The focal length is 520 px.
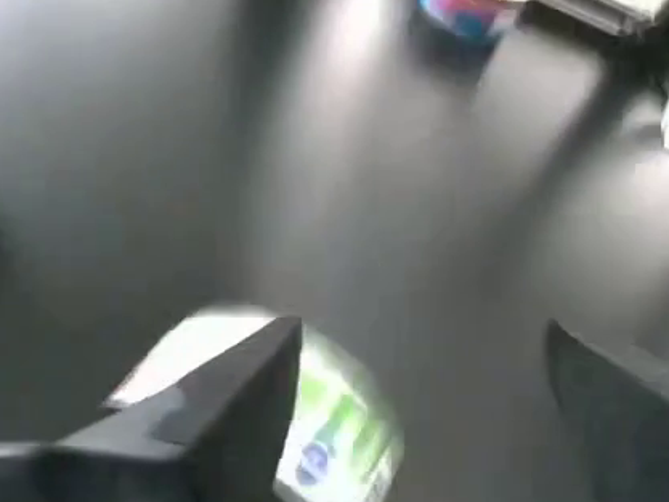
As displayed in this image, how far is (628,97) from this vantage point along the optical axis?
0.400m

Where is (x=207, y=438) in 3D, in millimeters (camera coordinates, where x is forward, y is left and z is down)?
(64, 15, 23)

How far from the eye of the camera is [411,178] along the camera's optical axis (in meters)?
0.292

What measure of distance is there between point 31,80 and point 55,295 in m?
0.119

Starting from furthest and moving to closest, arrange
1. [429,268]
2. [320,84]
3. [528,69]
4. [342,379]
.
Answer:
[528,69]
[320,84]
[429,268]
[342,379]

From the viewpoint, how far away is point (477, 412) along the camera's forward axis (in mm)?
226

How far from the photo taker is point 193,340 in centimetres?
21.4

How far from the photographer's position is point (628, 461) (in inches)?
2.93

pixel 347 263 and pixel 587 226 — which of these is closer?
pixel 347 263

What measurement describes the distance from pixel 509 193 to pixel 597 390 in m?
0.239

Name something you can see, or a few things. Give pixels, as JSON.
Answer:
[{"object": "tin", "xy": [323, 430]}]

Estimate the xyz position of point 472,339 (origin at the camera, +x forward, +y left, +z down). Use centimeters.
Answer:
(24.5, -6.7, 4.2)

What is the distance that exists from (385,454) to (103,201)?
0.163 meters

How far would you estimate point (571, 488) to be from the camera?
0.217m

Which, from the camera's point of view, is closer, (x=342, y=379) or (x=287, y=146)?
(x=342, y=379)

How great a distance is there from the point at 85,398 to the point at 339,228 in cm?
13.0

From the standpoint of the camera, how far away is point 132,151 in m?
0.256

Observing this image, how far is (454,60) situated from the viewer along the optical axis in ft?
1.194
